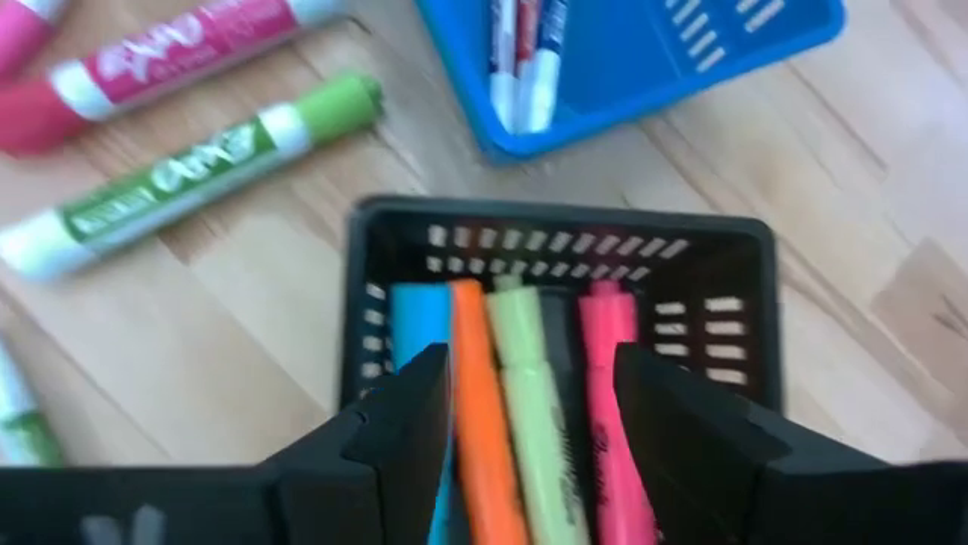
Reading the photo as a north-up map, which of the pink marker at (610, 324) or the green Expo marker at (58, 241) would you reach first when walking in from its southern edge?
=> The pink marker.
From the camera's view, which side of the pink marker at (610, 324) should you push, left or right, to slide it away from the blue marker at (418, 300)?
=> Left.
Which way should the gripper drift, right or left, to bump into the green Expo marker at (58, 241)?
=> Left.
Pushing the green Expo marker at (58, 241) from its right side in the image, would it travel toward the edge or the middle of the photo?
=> The edge.
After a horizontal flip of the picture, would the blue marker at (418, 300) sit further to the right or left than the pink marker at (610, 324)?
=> Right.
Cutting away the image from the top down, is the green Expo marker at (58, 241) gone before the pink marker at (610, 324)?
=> Yes.
